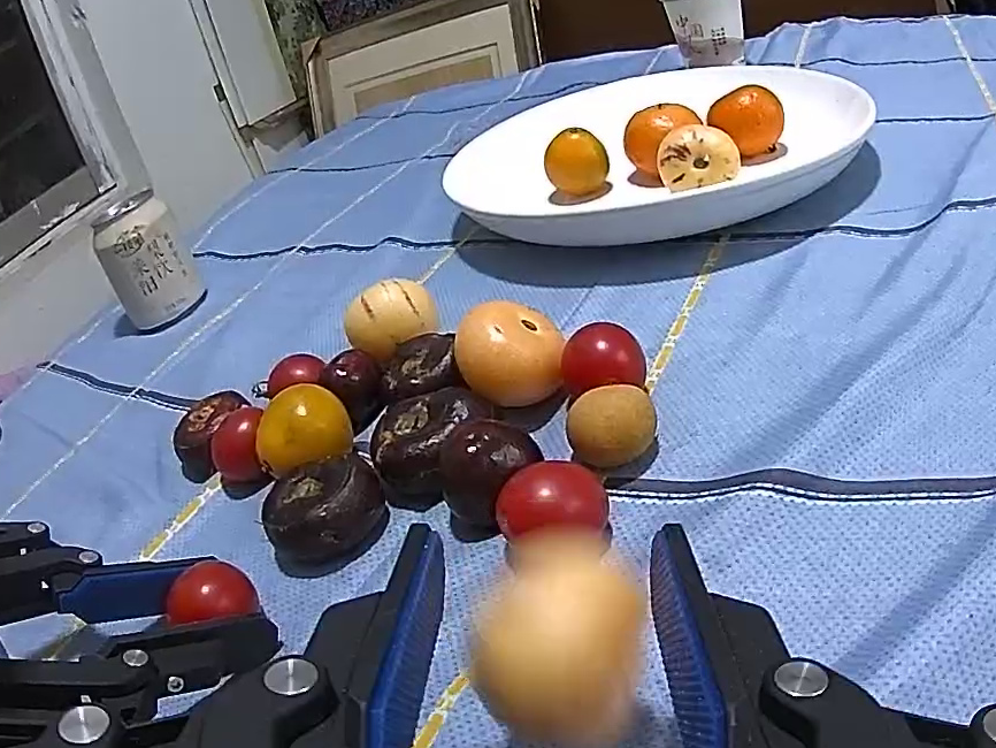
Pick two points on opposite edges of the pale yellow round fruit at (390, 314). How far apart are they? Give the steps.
Actual size ≈ 4.0 cm
Edges: (348, 341), (428, 292)
Apparent size = √((428 - 348)² + (341 - 292)²) = 94 px
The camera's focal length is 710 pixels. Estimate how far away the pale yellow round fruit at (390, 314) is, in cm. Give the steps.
Distance from the camera = focal length × actual size / apparent size = 710 × 4.0 / 94 = 30.2 cm
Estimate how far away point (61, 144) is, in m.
1.23
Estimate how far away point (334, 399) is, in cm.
25.7
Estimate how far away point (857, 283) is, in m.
0.27
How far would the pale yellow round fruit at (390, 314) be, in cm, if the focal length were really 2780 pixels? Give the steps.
Distance from the camera = focal length × actual size / apparent size = 2780 × 4.0 / 94 = 118.3 cm
